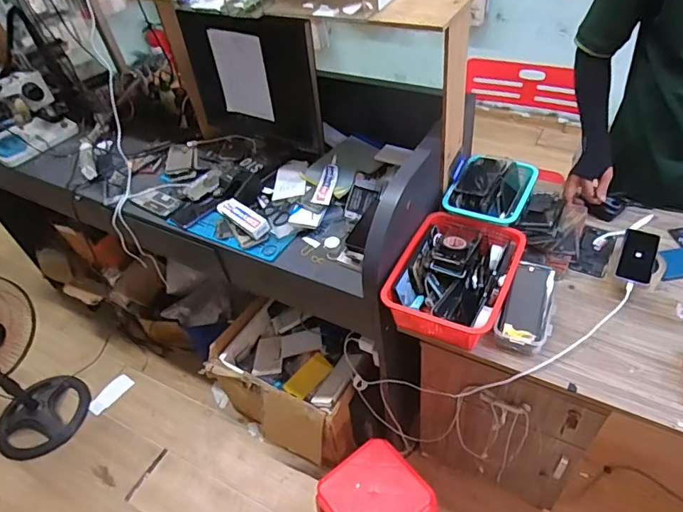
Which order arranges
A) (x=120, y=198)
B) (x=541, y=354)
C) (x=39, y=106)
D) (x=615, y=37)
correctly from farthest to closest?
(x=39, y=106), (x=120, y=198), (x=615, y=37), (x=541, y=354)

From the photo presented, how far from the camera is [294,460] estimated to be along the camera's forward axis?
61.15 inches

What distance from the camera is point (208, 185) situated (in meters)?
1.313

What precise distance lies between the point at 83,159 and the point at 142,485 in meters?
1.020

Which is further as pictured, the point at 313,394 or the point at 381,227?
the point at 313,394

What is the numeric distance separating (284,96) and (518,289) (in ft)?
2.279

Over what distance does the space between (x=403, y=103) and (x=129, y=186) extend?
31.69 inches

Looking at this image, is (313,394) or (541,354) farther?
(313,394)

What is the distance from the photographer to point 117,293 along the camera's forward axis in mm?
1810

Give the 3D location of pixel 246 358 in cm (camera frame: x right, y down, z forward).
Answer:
(-31.0, 33.7, 158.4)

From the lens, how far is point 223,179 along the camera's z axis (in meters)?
1.255

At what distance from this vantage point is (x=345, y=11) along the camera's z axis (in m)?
0.882

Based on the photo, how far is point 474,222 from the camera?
1.058 meters

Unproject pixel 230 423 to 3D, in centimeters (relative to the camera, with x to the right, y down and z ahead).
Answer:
(-38.1, 57.8, 166.4)

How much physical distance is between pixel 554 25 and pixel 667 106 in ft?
5.437

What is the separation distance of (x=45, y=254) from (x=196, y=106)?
1070 mm

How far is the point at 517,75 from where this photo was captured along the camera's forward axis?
1.651 metres

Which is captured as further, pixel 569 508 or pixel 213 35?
pixel 569 508

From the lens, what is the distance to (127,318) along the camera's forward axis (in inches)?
78.74

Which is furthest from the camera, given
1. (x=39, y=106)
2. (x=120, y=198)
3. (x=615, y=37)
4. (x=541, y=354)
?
(x=39, y=106)

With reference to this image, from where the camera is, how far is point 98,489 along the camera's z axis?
153.6cm

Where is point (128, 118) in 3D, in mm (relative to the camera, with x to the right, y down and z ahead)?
(-689, -445, 1621)

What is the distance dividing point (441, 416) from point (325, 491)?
1.160ft
